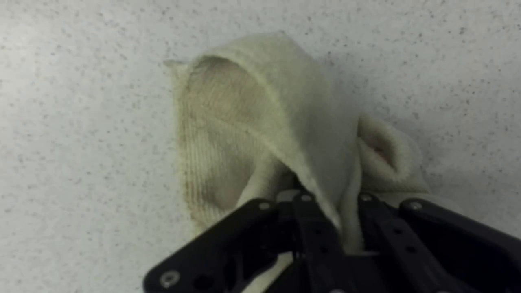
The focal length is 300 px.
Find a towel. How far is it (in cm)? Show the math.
Location: (250, 151)
Endpoints: (181, 185), (378, 119)
Size in the image = √((378 - 181)² + (185 - 119)²) = 208 px
True size ≈ 11.4 cm
Distance from the camera = focal length · true size / size in the image = 300 · 11.4 / 208 = 16.4 cm
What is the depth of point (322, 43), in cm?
16.3
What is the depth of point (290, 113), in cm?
12.8
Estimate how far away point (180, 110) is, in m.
0.16
